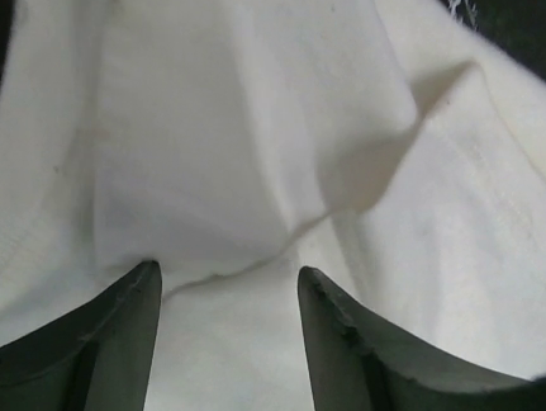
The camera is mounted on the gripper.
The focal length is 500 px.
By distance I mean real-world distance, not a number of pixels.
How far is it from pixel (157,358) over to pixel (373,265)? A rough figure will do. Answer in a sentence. The actual distance between pixel (157,358) and pixel (373,265) is close to 3 inches.
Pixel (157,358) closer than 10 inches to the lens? Yes.
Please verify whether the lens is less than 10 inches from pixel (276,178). Yes.
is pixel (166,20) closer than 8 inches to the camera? Yes.
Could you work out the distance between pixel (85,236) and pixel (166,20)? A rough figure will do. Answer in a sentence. Between pixel (85,236) and pixel (166,20), the distance is 3 inches.
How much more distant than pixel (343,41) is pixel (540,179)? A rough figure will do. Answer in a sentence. From the camera, pixel (540,179) is more distant than pixel (343,41) by 1 inch.
